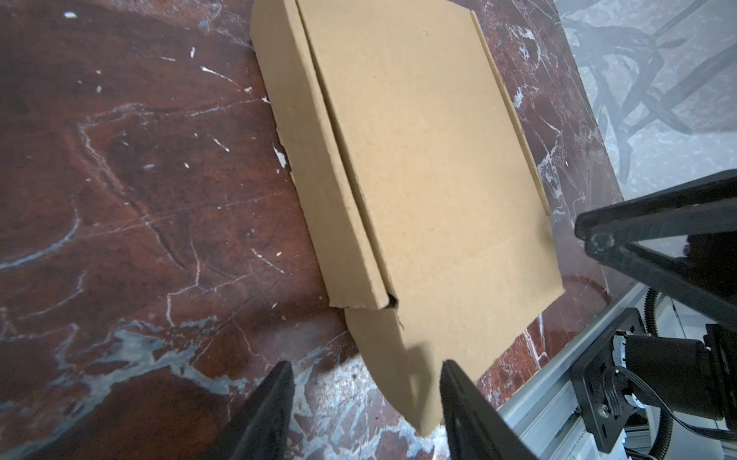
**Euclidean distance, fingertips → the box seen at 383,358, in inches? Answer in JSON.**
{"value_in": 0.7}

